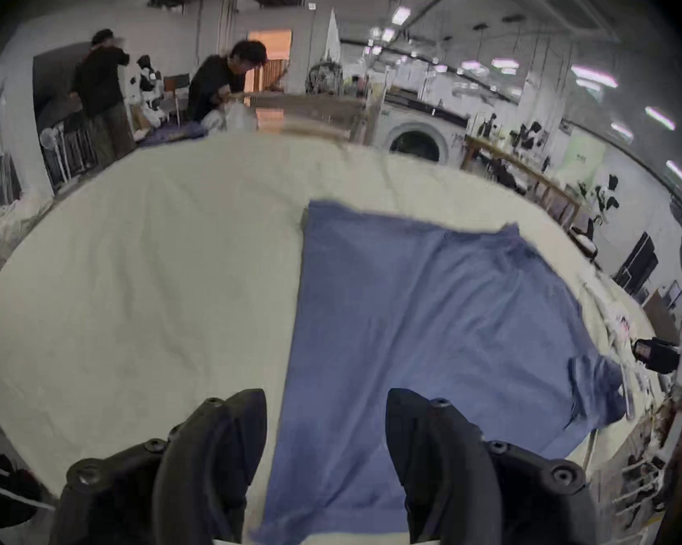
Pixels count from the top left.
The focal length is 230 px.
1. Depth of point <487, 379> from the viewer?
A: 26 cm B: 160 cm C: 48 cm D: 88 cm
A
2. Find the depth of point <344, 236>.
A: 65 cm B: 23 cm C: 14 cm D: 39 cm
D
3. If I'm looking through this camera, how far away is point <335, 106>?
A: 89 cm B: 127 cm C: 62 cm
B
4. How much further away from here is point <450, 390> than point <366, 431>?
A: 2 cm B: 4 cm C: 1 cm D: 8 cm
B
